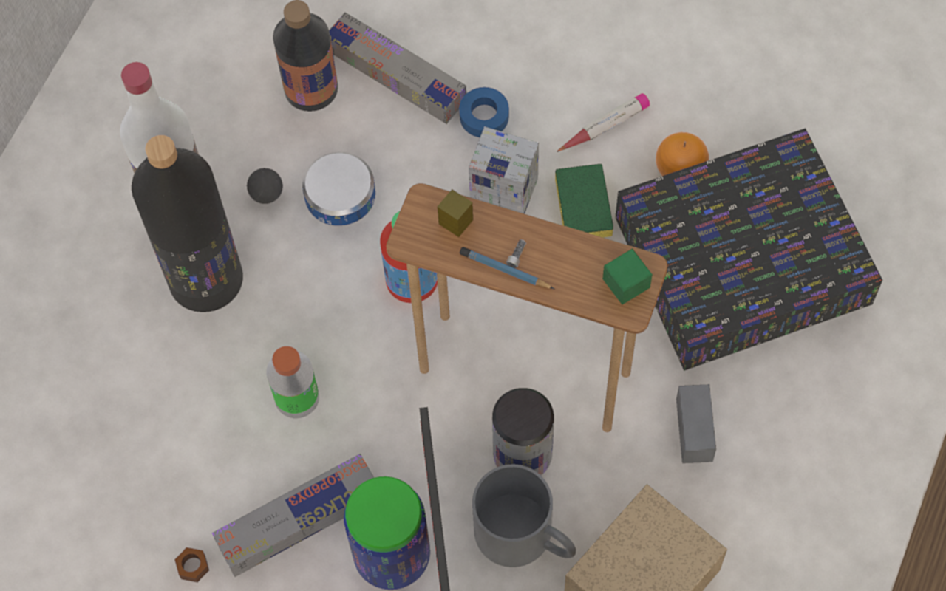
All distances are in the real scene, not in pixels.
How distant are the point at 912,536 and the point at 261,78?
51.96 inches

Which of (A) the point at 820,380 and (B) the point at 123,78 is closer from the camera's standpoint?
(B) the point at 123,78

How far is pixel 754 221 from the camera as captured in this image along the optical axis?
6.991 feet

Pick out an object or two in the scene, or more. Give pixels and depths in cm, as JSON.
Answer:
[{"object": "jar", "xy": [387, 533], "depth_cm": 190.4}, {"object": "ball", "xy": [264, 185], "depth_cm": 219.5}]

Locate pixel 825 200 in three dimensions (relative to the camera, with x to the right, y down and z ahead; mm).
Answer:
(402, -109, 2140)

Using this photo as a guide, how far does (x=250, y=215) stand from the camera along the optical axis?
7.298 ft

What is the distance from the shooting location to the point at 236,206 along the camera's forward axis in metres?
2.230

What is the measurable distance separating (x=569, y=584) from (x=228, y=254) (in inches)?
20.80

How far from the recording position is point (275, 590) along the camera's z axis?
2032 millimetres

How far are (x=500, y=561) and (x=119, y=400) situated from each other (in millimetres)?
475

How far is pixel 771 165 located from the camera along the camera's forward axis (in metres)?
2.160

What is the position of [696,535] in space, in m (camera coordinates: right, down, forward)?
(0.234, 0.252, 1.964)

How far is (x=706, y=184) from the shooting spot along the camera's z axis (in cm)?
215.2

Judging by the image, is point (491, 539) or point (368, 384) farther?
point (368, 384)

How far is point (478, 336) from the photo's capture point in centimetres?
215.3

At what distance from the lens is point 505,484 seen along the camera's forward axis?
6.681ft

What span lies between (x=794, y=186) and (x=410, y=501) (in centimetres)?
59.5

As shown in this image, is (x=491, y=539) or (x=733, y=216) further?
(x=733, y=216)
